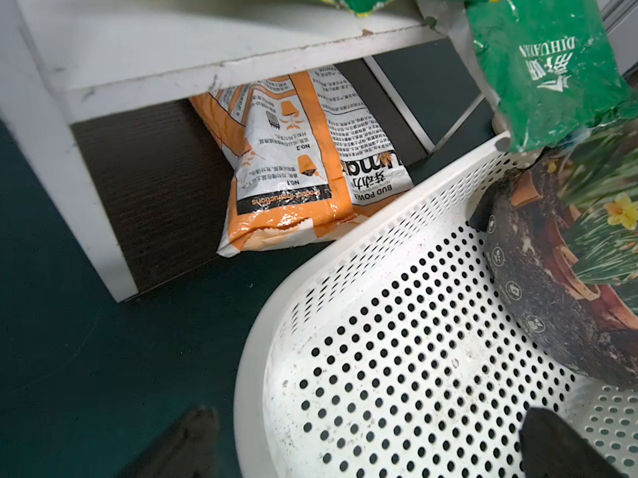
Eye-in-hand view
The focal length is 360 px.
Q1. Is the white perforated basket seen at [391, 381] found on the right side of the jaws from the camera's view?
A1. yes

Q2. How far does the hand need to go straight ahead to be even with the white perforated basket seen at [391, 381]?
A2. 12.5 centimeters

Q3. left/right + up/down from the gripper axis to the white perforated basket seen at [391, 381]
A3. 1.6 centimeters right, 12.7 centimeters down

